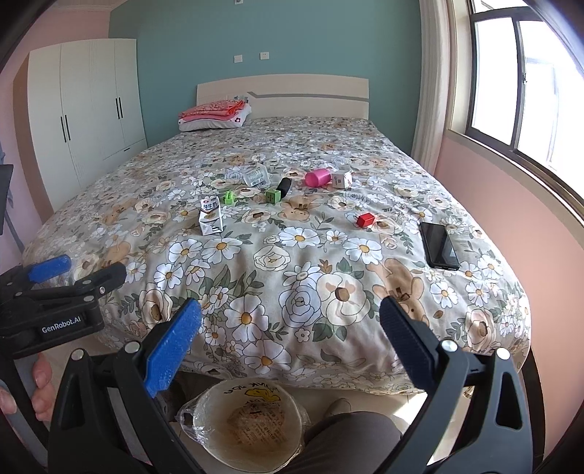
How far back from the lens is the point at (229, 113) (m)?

1.652 m.

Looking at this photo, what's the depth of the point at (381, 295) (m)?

0.335 m.

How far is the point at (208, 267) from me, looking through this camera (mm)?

379 mm.

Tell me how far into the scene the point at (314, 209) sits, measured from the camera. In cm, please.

53.7 cm.

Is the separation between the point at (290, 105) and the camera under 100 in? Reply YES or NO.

YES.

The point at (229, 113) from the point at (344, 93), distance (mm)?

1109 mm.

